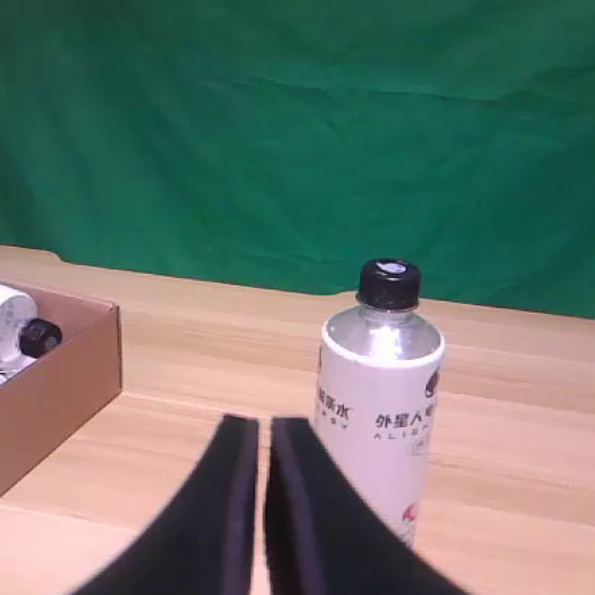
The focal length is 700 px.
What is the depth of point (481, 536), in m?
0.451
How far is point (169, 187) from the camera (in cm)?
83.0
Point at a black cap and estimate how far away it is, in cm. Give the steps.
Location: (389, 287)
Edge pixels: (359, 281), (419, 286)
Apparent span = √((419 - 359)² + (286 - 281)²) = 60 px
Actual span ≈ 2.9 cm
Depth = focal length · actual span / apparent span = 700 · 2.9 / 60 = 33.8 cm
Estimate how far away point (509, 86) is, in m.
0.697
